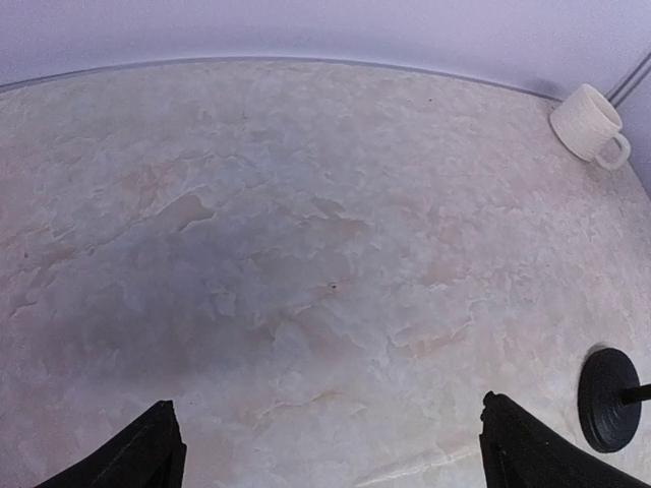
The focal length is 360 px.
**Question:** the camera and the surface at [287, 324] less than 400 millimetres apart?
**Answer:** Yes.

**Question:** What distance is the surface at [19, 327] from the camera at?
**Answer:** 183 millimetres.

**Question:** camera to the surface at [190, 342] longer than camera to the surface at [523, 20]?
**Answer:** No.

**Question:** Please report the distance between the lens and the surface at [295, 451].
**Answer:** 199 millimetres.

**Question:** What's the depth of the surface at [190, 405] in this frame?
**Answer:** 197 millimetres.

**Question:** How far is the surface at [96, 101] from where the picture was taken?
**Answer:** 284 millimetres.

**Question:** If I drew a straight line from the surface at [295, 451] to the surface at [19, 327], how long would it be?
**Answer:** 209 millimetres.

